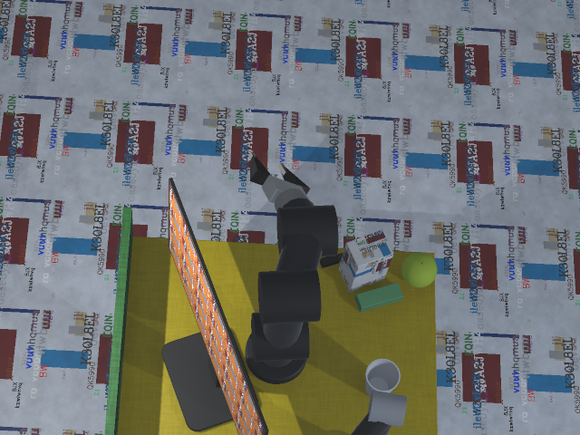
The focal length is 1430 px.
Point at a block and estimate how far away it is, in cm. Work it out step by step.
Pixel: (379, 297)
Endpoints: (357, 303), (401, 290)
Size in pixels = sqrt((401 - 357)**2 + (303 - 290)**2) = 46 px
Physical size ~ 10.8 cm
Distance = focal length * physical size / size in pixels = 1430 * 10.8 / 46 = 335.7 cm
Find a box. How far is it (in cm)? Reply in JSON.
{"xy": [365, 260], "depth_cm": 322.2}
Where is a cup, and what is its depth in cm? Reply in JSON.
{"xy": [381, 376], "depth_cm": 326.6}
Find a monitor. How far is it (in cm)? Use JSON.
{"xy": [191, 352], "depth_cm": 325.6}
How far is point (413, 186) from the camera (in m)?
4.435
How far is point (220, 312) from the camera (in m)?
2.782
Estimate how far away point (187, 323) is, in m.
3.293
